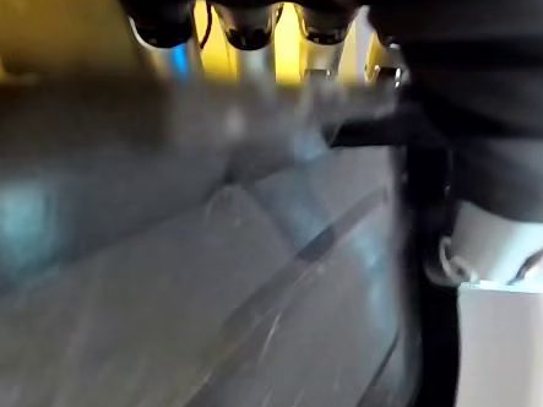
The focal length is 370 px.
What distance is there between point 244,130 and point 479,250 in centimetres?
7.1

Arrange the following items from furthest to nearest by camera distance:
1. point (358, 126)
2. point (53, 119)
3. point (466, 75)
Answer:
point (358, 126)
point (53, 119)
point (466, 75)

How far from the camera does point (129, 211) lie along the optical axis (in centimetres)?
8.6

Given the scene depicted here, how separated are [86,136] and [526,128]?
3.20 inches

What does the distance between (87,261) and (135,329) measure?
1.9cm

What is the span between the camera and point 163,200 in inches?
3.60

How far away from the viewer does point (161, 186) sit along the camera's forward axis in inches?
3.60

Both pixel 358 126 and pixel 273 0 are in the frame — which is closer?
pixel 273 0

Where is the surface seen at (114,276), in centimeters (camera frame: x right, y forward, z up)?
(-3.4, 8.3, -1.6)

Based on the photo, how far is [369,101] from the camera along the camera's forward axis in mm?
99

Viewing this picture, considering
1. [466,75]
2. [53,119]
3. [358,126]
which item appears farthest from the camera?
[358,126]

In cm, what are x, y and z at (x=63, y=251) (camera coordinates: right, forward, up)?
(-4.1, 7.6, -1.0)

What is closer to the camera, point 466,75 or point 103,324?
point 466,75

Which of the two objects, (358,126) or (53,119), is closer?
(53,119)

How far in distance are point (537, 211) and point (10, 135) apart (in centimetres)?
10.2

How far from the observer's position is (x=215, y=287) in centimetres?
10.1

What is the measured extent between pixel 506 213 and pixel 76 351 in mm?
94

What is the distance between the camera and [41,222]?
7.4 cm

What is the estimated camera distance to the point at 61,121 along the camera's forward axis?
78 mm

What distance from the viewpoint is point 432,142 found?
9.7cm

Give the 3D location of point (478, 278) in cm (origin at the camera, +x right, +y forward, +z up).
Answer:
(5.9, 9.9, -2.1)

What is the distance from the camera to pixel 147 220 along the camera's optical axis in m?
0.089
